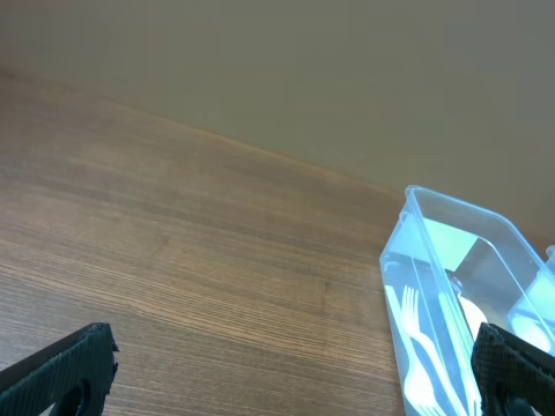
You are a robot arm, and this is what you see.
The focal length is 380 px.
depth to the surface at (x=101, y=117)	22 inches
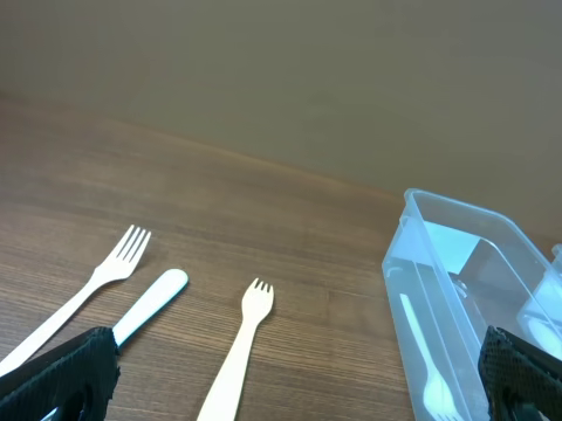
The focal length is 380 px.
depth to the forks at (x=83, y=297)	12 inches
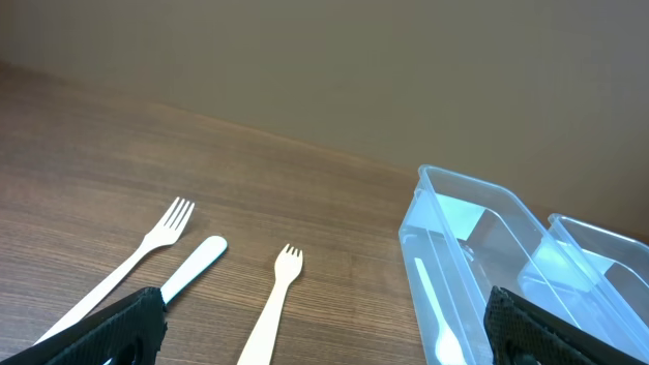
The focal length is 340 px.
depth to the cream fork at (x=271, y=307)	12 inches
